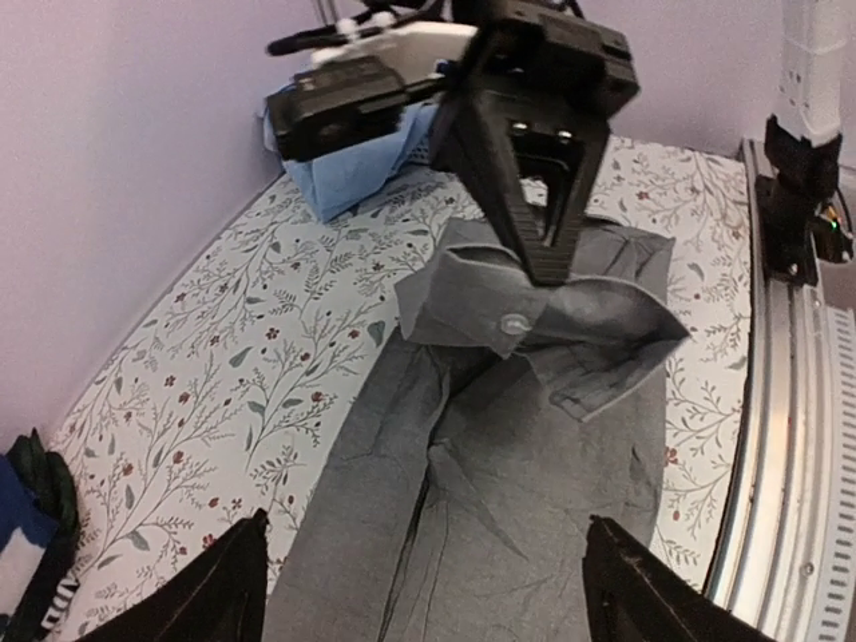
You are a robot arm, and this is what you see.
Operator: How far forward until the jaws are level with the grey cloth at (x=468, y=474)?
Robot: 7.2 in
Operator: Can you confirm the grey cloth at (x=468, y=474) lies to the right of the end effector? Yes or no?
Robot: yes
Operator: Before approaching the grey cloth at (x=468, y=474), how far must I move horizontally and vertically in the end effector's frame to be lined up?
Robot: right 1.3 in, then down 6.4 in
